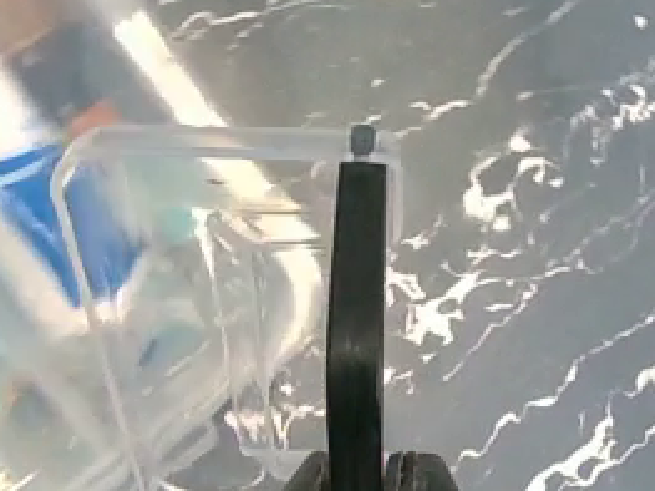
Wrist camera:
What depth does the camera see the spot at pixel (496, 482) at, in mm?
429 mm
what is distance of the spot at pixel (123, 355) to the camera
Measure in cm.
25.4 cm
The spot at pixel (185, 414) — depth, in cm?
26.3 cm
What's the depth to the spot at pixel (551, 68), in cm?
40.9 cm
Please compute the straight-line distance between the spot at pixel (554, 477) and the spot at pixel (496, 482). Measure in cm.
2.9 cm
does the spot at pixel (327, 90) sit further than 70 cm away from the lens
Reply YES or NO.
NO
